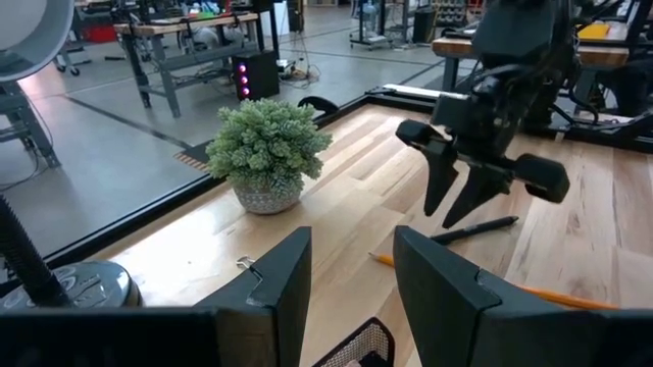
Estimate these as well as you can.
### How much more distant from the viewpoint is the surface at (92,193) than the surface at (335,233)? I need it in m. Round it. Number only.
1.81

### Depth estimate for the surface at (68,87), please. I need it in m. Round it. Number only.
4.48

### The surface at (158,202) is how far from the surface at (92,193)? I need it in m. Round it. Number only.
2.23

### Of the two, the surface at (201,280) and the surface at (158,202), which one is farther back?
surface at (158,202)

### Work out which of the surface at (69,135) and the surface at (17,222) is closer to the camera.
surface at (17,222)

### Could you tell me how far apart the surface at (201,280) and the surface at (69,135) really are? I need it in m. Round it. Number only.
3.62

